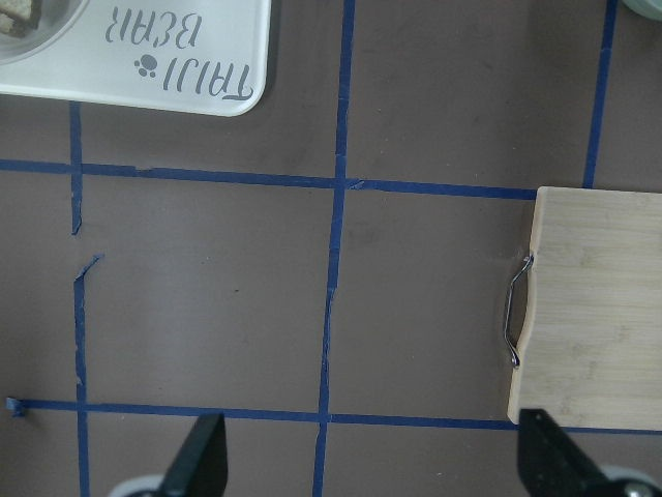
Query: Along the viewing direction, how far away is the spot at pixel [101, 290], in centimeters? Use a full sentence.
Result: The spot at pixel [101, 290] sits 46.0 centimeters from the camera.
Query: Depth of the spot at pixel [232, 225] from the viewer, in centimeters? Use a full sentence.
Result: The spot at pixel [232, 225] appears at a camera distance of 45.8 centimeters.
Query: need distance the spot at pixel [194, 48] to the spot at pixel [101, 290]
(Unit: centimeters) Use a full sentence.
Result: Going straight from the spot at pixel [194, 48] to the spot at pixel [101, 290] covers 24.2 centimeters.
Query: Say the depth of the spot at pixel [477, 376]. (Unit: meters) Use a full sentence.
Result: Looking through the camera, the spot at pixel [477, 376] is about 0.490 meters away.
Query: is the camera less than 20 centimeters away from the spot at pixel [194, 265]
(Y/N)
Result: N
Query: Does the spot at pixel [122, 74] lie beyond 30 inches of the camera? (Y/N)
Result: N
